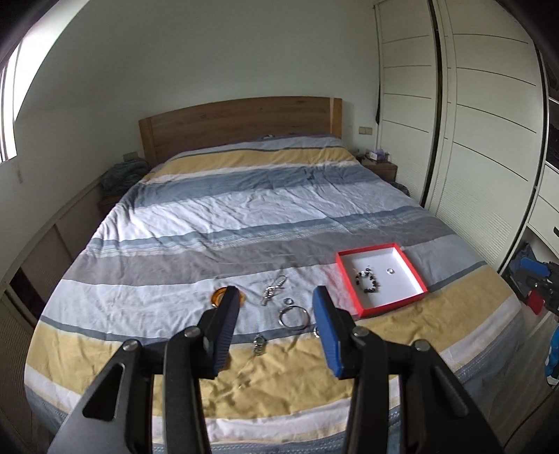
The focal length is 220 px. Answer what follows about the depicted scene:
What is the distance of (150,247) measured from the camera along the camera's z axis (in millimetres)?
698

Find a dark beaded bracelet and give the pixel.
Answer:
(366,280)

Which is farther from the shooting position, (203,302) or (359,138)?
(359,138)

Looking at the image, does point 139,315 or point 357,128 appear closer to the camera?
point 139,315

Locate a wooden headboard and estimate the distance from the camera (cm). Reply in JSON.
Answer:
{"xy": [238, 122], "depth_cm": 163.6}

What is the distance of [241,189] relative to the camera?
1078 mm

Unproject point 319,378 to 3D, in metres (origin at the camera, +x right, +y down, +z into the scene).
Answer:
(0.082, 0.274, 0.338)

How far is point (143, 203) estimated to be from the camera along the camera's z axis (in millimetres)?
1045

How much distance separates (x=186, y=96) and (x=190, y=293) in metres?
1.73

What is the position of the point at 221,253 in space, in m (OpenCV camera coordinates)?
(-0.175, 0.057, 0.668)

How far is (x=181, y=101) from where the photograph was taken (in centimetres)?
146.2

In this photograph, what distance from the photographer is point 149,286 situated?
1.768 ft

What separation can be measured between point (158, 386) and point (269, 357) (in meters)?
0.25

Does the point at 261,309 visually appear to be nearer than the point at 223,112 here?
Yes

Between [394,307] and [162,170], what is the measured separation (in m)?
1.59

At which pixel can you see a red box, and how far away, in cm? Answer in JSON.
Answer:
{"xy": [419, 283], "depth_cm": 48.2}

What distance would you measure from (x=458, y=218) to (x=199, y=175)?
74.10 inches

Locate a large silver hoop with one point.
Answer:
(294, 316)

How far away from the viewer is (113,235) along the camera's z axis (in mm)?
753

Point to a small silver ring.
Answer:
(390, 270)

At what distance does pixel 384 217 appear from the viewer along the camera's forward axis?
2.689 feet

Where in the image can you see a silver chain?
[274, 291]

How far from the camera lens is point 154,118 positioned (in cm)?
145.9
